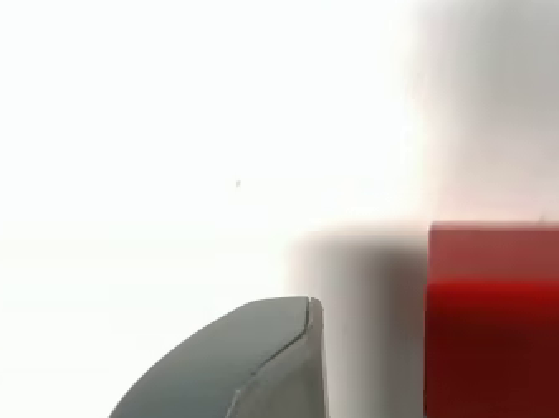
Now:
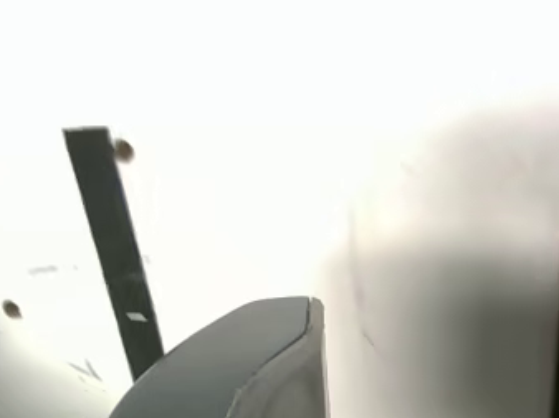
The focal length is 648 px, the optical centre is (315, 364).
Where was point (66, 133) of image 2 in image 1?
out of view
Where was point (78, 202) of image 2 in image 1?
out of view
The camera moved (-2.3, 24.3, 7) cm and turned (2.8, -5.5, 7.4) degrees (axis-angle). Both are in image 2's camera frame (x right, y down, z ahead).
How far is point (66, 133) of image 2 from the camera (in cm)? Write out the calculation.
In image 1: out of view, so can't triangulate
Estimated depth: about 25.2 cm
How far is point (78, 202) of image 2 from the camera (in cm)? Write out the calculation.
In image 1: out of view, so can't triangulate
Estimated depth: about 26.6 cm
